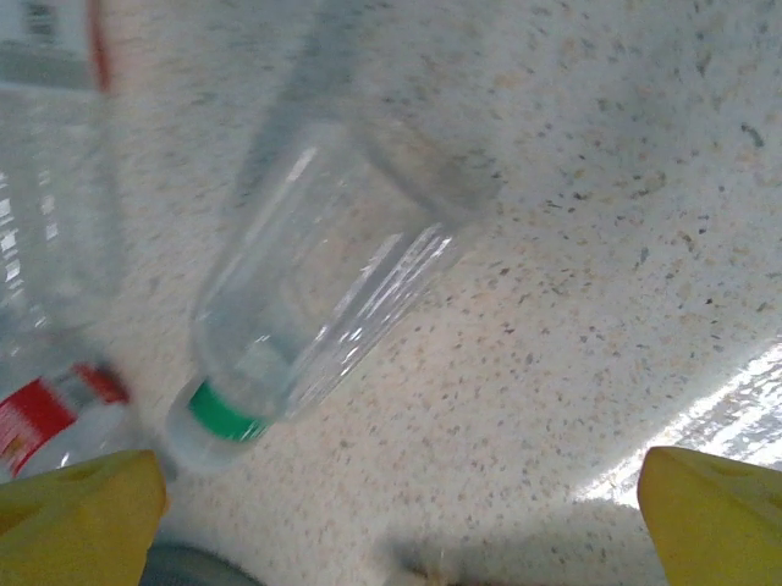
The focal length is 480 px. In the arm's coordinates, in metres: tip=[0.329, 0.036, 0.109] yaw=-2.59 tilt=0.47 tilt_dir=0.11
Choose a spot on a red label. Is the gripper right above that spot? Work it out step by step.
Red label: pixel (33, 415)
Spot straight below the gripper: (506, 330)
Offset right in the image ≈ -0.222 m
Offset up in the image ≈ -0.059 m
Image right, in the arm's axes = (cos(yaw), sin(yaw)) = (cos(-2.59), sin(-2.59)) = (-0.852, -0.524)
Image up, in the arm's axes = (-sin(yaw), cos(yaw)) = (0.524, -0.852)
Move = offset right * image right + offset up * image up = -0.222 * (-0.852, -0.524) + (-0.059) * (0.524, -0.852) = (0.158, 0.167) m
Goal = tip + move = (0.329, 0.036) + (0.158, 0.167) = (0.487, 0.203) m
Length of the move = sqrt(0.158^2 + 0.167^2) = 0.230 m
Lined up (within 0.02 m)? 0.230 >= 0.02, so no
